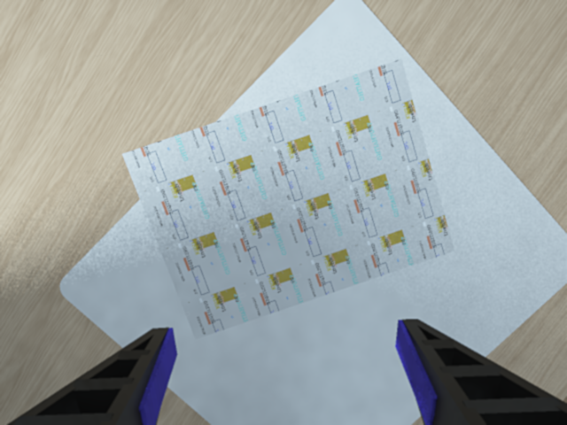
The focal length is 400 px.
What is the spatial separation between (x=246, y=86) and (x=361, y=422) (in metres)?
0.39

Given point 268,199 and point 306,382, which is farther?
point 306,382

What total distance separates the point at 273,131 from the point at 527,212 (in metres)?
0.29

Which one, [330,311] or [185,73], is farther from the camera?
[330,311]

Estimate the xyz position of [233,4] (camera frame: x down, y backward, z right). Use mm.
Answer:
(-202, -387, -49)

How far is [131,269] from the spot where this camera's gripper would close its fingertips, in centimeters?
33.6

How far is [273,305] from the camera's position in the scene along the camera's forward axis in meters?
0.43

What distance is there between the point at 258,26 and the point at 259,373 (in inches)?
14.36

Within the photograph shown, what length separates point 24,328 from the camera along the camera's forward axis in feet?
1.38

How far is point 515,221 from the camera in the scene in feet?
1.41

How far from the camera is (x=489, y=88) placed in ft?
1.34

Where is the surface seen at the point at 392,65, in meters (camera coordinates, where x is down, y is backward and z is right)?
(-0.149, -0.401, 0.110)

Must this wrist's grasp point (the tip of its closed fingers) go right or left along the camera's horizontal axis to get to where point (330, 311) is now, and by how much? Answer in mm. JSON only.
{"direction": "right", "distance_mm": 51}

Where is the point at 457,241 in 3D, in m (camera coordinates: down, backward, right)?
(0.031, -0.430, 0.188)

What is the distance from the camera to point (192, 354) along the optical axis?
0.43 m

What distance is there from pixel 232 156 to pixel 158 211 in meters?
0.10

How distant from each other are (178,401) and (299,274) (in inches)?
7.74

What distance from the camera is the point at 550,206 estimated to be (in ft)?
1.41

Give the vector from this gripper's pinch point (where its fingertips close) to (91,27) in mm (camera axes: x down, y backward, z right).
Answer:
(-217, -261, -186)

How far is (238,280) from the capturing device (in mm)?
424

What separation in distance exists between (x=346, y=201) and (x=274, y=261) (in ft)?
0.33

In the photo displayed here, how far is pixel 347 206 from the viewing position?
0.42 metres

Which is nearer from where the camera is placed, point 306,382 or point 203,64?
point 203,64

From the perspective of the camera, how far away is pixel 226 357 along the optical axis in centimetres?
43.5

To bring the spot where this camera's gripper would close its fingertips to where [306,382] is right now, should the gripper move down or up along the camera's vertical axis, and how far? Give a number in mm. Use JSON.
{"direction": "down", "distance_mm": 152}
